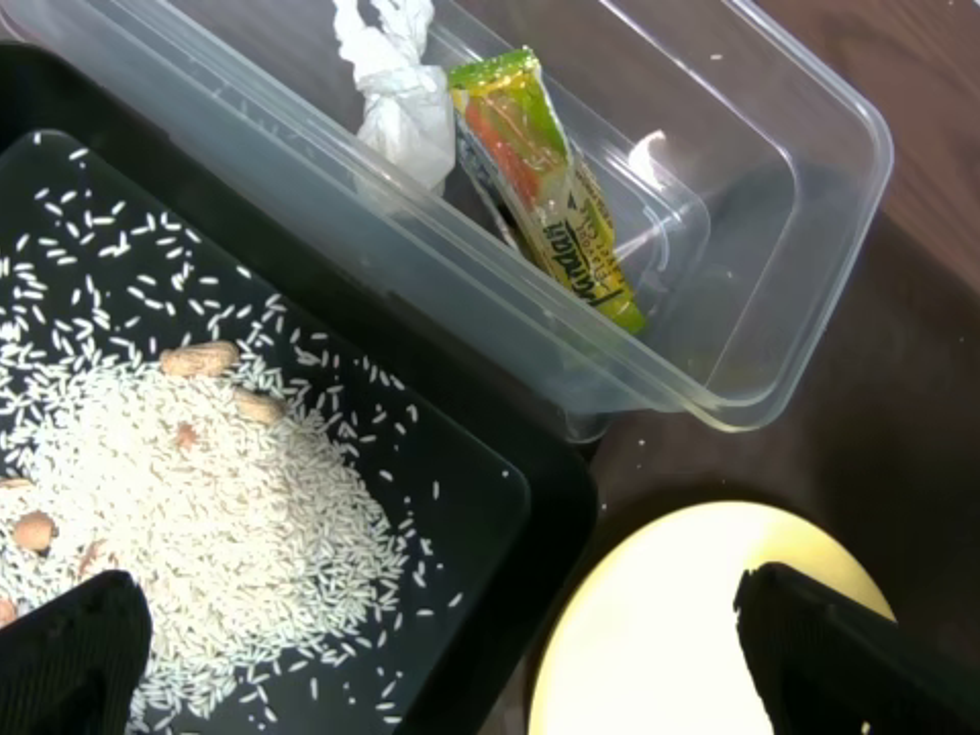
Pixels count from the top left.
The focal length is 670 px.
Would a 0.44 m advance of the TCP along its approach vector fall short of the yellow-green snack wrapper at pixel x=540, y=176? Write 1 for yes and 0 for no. 0
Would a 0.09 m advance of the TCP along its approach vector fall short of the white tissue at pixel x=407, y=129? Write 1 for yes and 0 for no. 1
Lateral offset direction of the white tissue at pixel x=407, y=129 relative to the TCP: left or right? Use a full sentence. The white tissue at pixel x=407, y=129 is positioned to the gripper's left.
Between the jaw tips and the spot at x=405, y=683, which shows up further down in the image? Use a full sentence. In the image, the spot at x=405, y=683 appears further down.
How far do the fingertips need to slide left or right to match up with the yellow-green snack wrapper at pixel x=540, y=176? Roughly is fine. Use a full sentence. Measured sideways from the fingers, the position of the yellow-green snack wrapper at pixel x=540, y=176 is 0.04 m right.
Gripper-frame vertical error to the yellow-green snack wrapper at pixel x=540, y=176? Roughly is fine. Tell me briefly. Move the gripper 0.02 m up.
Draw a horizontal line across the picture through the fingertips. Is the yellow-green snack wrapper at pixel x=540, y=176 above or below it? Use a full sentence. The yellow-green snack wrapper at pixel x=540, y=176 appears above the fingertips in the picture.
